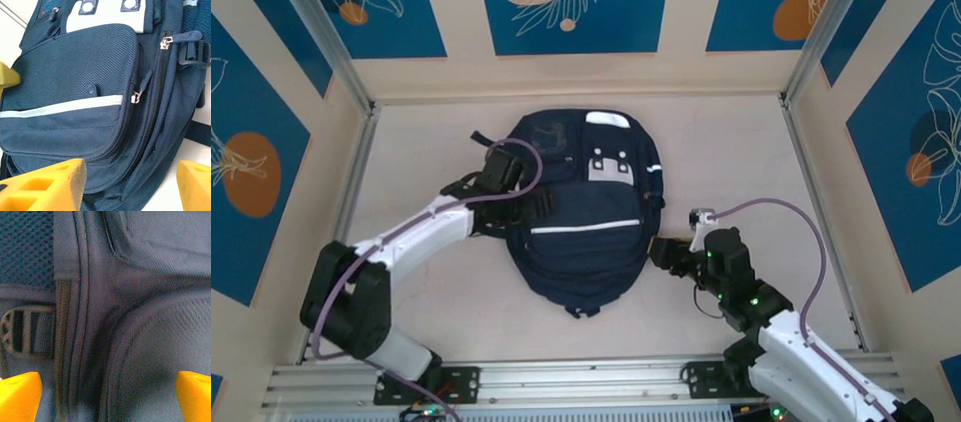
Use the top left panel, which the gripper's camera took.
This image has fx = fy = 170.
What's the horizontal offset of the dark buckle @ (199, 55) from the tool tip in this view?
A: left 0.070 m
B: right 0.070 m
B
